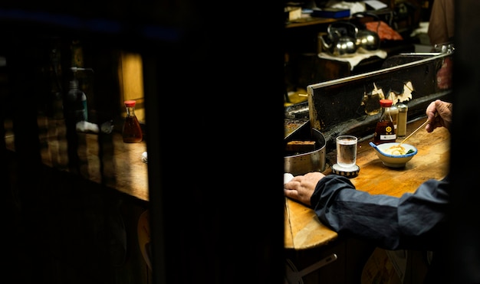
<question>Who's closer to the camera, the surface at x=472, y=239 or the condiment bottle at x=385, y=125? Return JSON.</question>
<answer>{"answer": "surface at x=472, y=239"}</answer>
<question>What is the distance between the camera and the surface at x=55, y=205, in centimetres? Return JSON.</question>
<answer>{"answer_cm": 183}</answer>
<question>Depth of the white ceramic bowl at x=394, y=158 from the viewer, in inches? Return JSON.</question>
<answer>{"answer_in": 112}</answer>
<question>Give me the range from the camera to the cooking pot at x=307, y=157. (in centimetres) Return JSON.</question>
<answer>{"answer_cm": 278}</answer>
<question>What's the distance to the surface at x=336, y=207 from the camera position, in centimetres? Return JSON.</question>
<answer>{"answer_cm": 246}</answer>
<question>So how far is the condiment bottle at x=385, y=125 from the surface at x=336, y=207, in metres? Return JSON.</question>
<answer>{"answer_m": 0.66}</answer>
